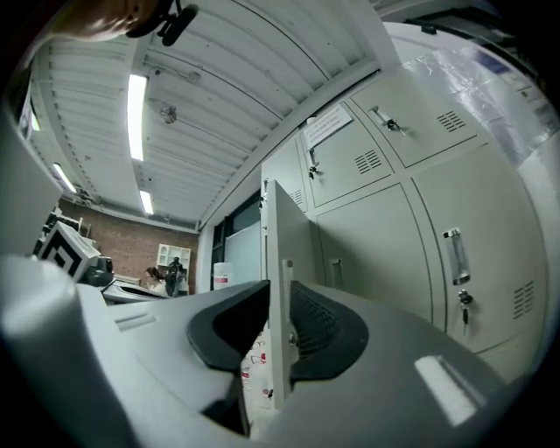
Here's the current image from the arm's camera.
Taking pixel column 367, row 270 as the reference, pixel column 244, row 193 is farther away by 7.1 ft.
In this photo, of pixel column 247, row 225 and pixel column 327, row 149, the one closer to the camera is pixel column 327, row 149.
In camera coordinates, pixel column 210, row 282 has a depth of 10.7 ft.
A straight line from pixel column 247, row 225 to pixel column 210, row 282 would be 7.3 ft long.
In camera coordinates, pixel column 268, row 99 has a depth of 3.9 ft.
